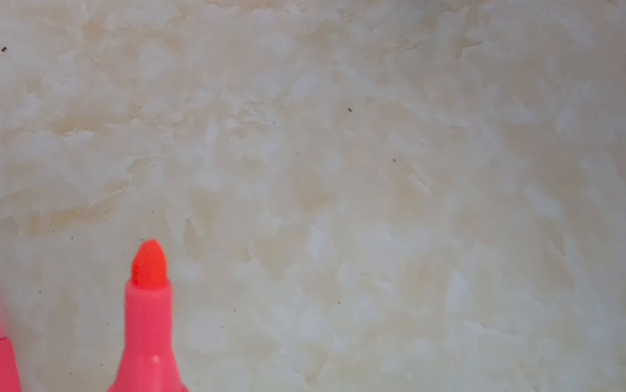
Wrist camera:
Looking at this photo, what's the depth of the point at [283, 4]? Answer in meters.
0.348m
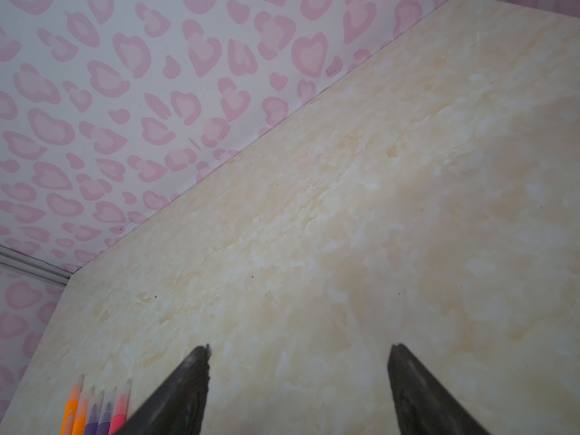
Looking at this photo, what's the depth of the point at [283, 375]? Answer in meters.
0.249m
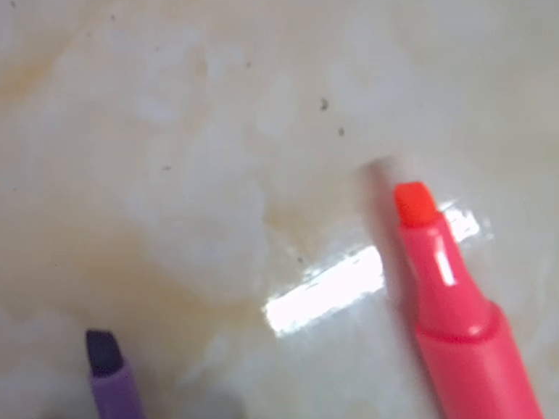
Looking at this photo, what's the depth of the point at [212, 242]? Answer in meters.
0.093m
